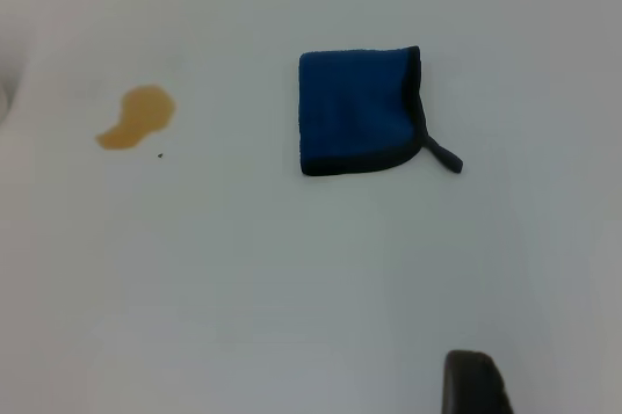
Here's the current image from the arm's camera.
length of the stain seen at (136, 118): 3.0 inches
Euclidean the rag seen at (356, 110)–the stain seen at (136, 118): 7.6 inches
